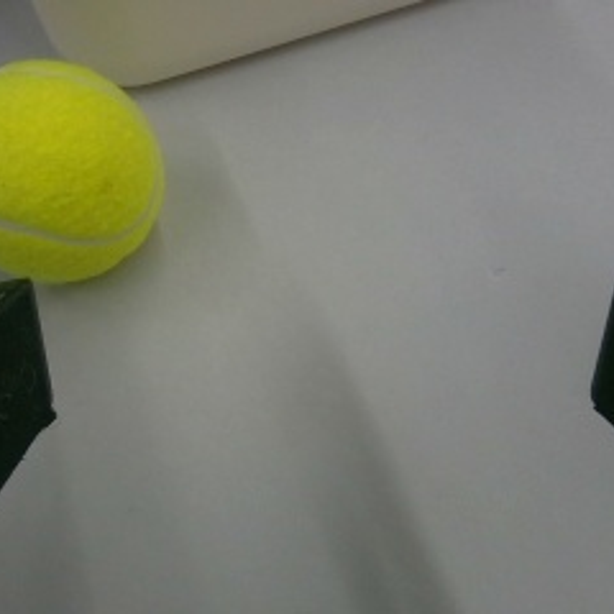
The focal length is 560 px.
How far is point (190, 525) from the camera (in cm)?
16.0
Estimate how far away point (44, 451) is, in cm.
17.0
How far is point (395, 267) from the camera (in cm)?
19.9
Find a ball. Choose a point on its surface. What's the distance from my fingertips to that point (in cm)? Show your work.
Where the fingertips would meet: at (324, 339), depth ≈ 11.2 cm
Ball: at (49, 167), depth ≈ 14.8 cm
Ahead = object depth - fingertip depth = 14.8 - 11.2 = 3.6 cm
Right of the fingertips ≈ -7.0 cm
Down from the fingertips ≈ -4.4 cm
Distance = sqrt(ahead^2 + right^2 + down^2) = sqrt(3.6^2 + (-7.0)^2 + (-4.4)^2) = 9.0 cm
